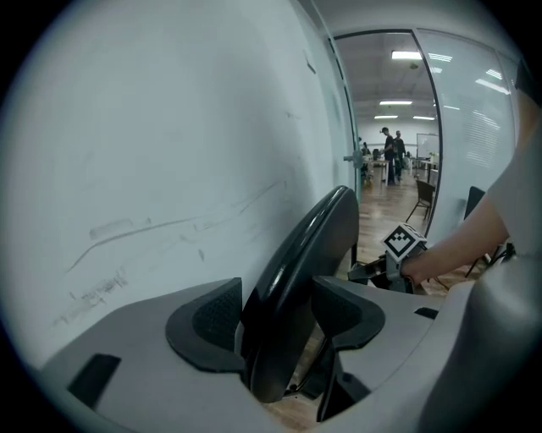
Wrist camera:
Q: From where this photo was taken, how far away is the spot at (x=225, y=283)? (in millimetres)
A: 75
Q: What is the Euclidean distance between the spot at (x=172, y=128) and the spot at (x=216, y=238)? (in millimetres)
A: 126
Q: Range to the spot at (x=274, y=286)? (in millimetres)
A: 75
Q: What's the camera depth reading for the spot at (x=216, y=238)? (in millimetres)
A: 144
Q: i need the depth for the spot at (x=277, y=183)
(in millimetres)
A: 229
Q: Let me know the depth of the spot at (x=317, y=306). (in millimetres)
A: 78
